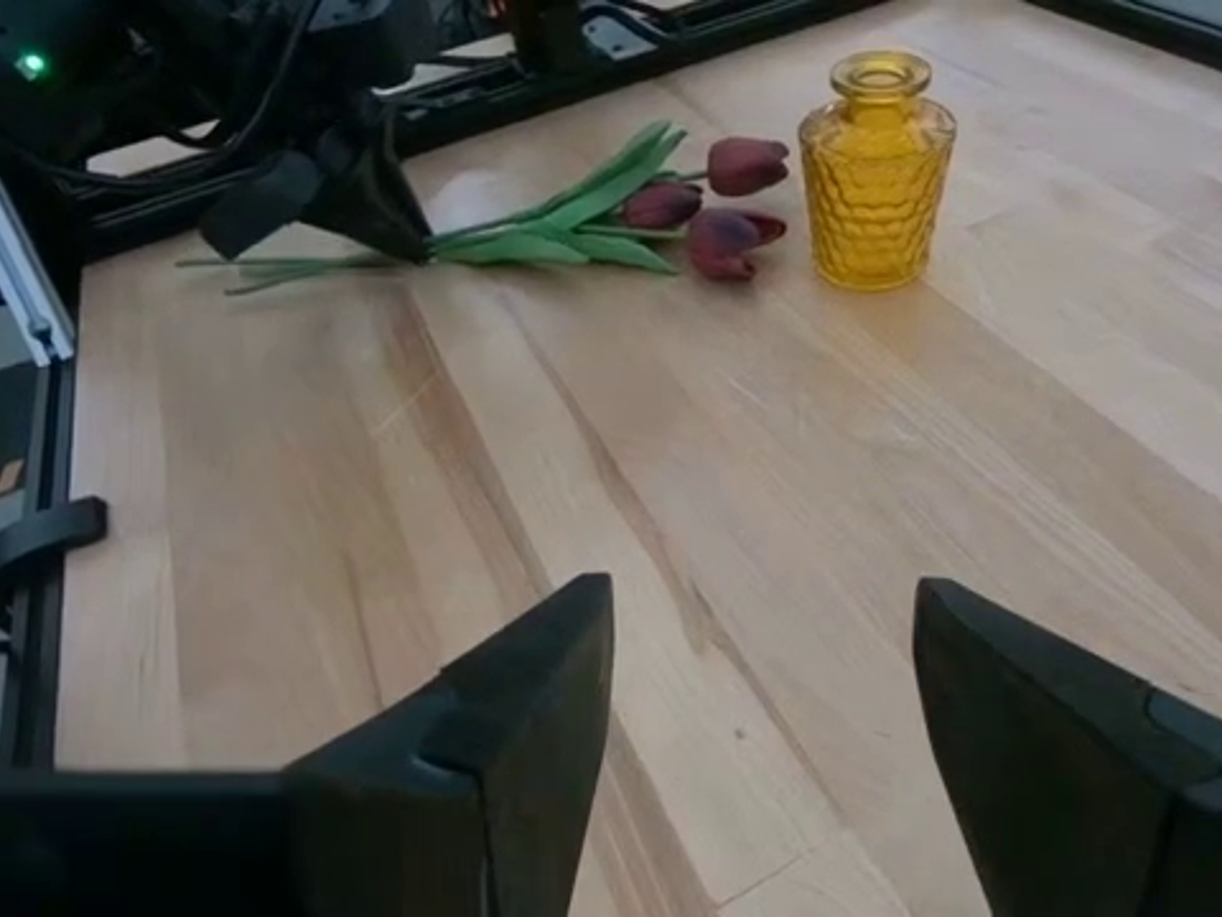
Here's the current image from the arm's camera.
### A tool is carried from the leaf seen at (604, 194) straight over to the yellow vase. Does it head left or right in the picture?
right

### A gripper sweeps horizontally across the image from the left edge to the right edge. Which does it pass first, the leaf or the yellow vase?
the leaf

